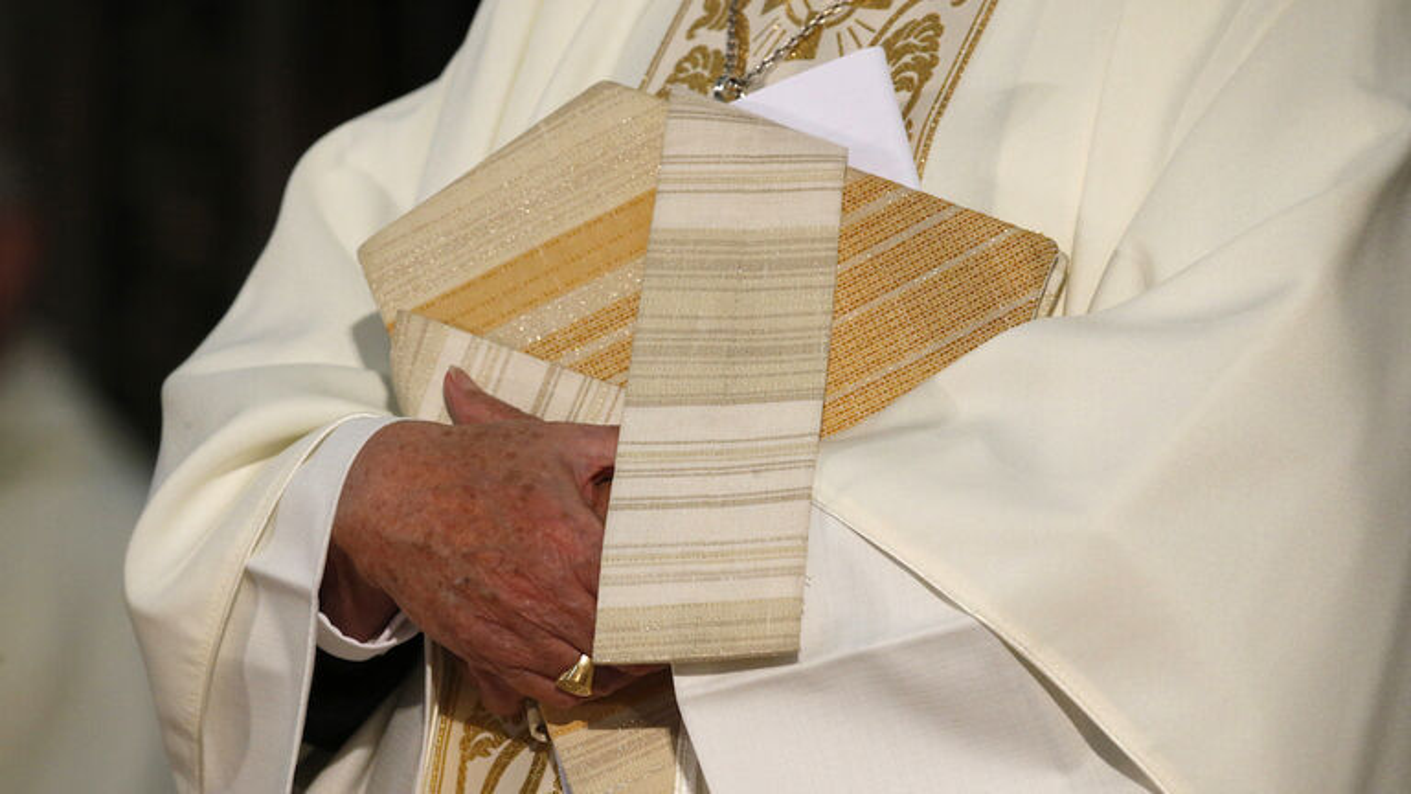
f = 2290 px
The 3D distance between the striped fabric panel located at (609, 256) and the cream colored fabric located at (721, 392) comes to 107 mm.
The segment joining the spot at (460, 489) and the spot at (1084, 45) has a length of 342 mm.
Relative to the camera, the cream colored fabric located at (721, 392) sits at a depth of 913 mm.
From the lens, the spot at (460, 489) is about 931 mm away.
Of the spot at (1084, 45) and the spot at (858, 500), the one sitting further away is the spot at (1084, 45).
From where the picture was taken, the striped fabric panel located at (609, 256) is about 989 mm away.
